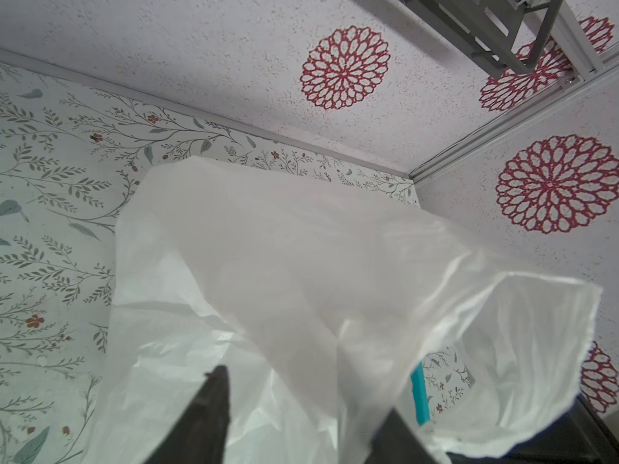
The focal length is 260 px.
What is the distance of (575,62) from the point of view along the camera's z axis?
51.8 centimetres

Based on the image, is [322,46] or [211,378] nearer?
[211,378]

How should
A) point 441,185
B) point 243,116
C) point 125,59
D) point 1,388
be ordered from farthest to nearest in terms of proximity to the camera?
point 441,185 > point 243,116 > point 125,59 > point 1,388

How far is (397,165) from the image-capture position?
0.842m

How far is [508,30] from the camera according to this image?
395mm

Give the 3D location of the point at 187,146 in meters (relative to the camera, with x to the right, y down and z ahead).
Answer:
(-0.218, -0.141, 0.443)

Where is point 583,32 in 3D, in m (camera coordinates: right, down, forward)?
(0.453, -0.309, 0.465)

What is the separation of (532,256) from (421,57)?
50.2 centimetres

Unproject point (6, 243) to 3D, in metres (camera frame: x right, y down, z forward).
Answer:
(-0.354, 0.012, 0.277)

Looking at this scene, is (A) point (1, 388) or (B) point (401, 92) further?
(B) point (401, 92)

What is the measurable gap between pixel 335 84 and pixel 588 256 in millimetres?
612

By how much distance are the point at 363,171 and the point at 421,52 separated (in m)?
0.284

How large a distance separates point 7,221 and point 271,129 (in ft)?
1.489

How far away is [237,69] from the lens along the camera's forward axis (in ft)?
1.467

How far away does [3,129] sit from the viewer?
30.6 cm

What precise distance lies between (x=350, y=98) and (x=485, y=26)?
26.4 centimetres

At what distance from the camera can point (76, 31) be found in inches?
13.44

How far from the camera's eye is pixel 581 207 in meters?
0.586

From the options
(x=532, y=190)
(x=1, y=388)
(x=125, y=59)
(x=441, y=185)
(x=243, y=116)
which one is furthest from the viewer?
(x=441, y=185)

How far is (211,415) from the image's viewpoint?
6.5cm

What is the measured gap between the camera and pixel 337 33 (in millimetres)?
425

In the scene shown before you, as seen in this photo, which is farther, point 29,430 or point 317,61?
point 317,61

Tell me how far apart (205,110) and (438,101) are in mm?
512
